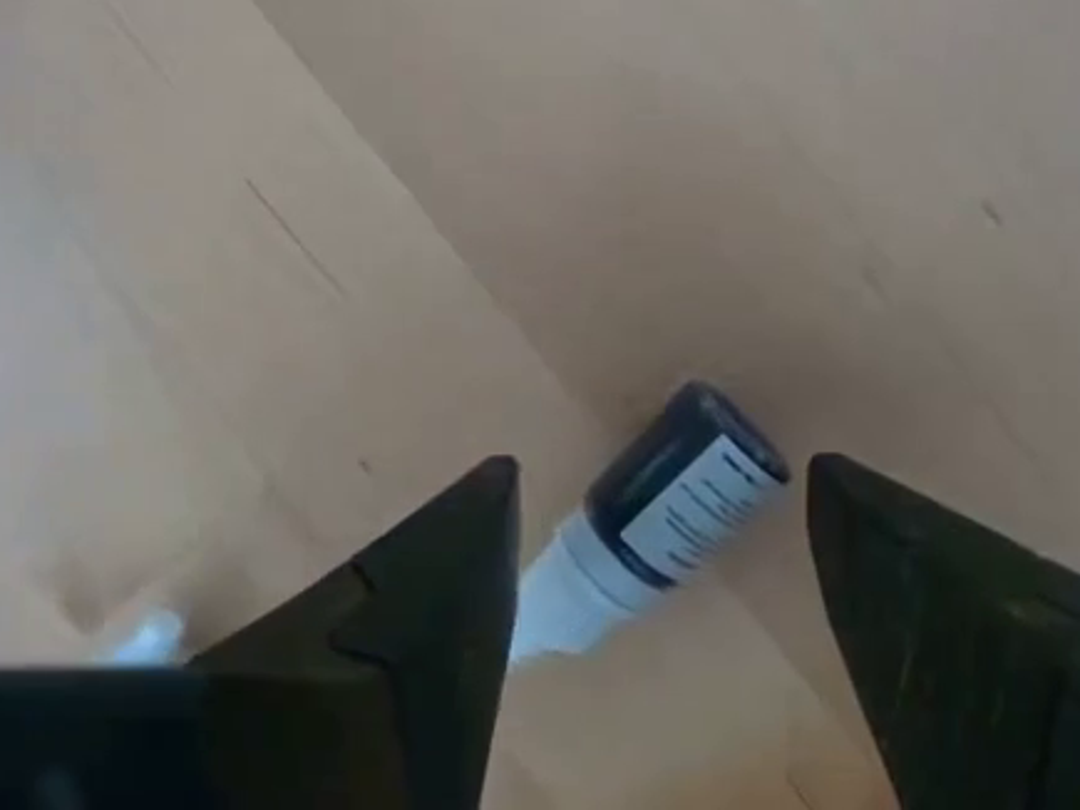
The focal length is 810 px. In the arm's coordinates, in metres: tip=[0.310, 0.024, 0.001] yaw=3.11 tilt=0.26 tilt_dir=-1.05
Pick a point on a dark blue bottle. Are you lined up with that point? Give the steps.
Dark blue bottle: pixel (686, 493)
Spot straight below the gripper: (657, 498)
Error right in the picture ≈ 0.004 m
Error up in the picture ≈ 0.002 m
Picture right, in the arm's axes = (cos(yaw), sin(yaw)) = (cos(3.11), sin(3.11)) = (-1.000, 0.032)
Picture up, in the arm's axes = (-sin(yaw), cos(yaw)) = (-0.032, -1.000)
Move = error right * picture right + error up * picture up = 0.004 * (-1.000, 0.032) + 0.002 * (-0.032, -1.000) = (-0.004, -0.002) m
Goal = tip + move = (0.310, 0.024) + (-0.004, -0.002) = (0.306, 0.022) m
Length of the move = sqrt((-0.004)^2 + (-0.002)^2) = 0.004 m
Lined up (within 0.02 m)? 0.004 < 0.02, so yes
